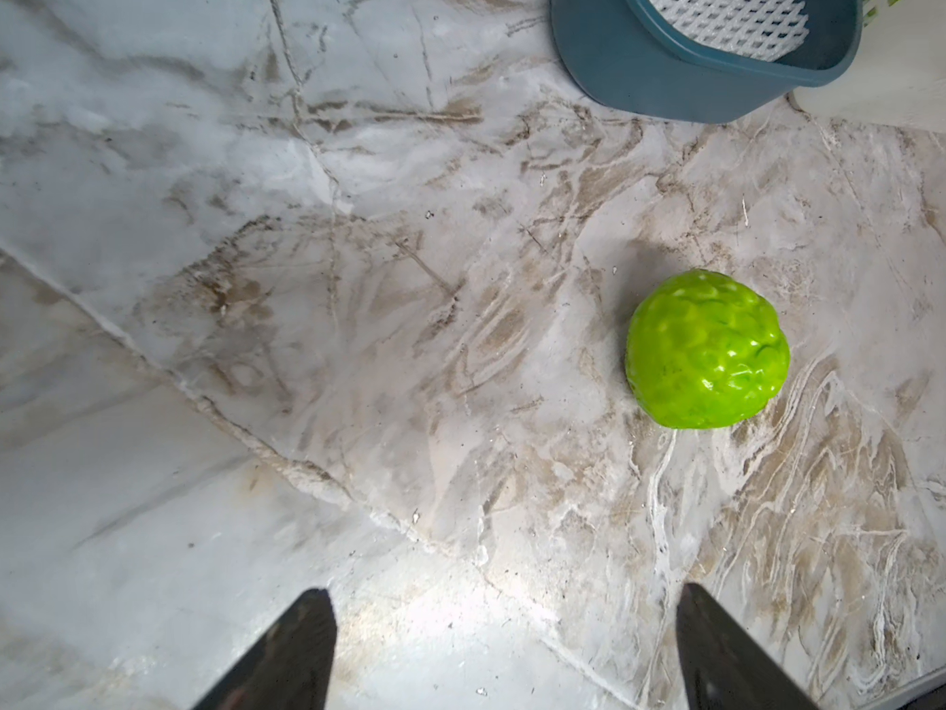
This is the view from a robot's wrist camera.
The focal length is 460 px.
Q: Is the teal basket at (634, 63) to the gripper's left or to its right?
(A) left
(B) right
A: B
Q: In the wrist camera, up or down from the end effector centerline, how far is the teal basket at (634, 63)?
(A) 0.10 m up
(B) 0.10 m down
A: A
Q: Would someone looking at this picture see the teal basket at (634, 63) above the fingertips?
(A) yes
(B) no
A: A
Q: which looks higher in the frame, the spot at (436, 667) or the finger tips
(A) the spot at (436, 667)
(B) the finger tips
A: B
